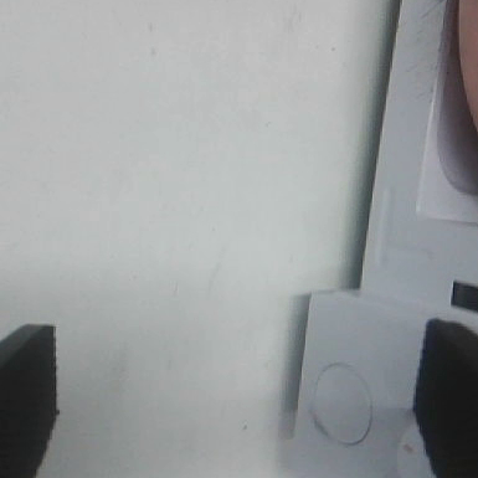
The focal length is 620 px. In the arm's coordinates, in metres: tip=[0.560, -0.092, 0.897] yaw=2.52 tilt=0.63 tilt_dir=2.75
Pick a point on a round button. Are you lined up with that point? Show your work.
Round button: at (342, 401)
Spot straight below the gripper: (12, 220)
Offset right in the picture ≈ 0.127 m
Offset up in the picture ≈ -0.093 m
Picture right, in the arm's axes = (cos(yaw), sin(yaw)) = (cos(2.52), sin(2.52)) = (-0.813, 0.582)
Picture up, in the arm's axes = (-sin(yaw), cos(yaw)) = (-0.582, -0.813)
Move = offset right * picture right + offset up * picture up = 0.127 * (-0.813, 0.582) + (-0.093) * (-0.582, -0.813) = (-0.049, 0.150) m
Target = tip + move = (0.560, -0.092) + (-0.049, 0.150) = (0.511, 0.058) m
Length of the move = sqrt((-0.049)^2 + 0.150^2) = 0.158 m
Lined up (within 0.02 m)? 0.158 >= 0.02, so no
